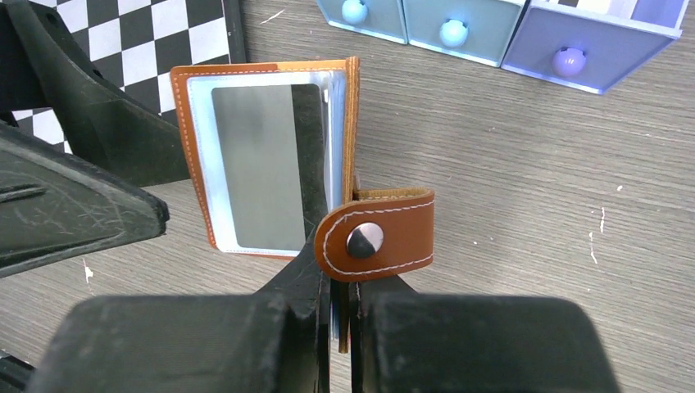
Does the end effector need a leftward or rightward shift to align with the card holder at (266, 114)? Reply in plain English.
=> Left, that's it.
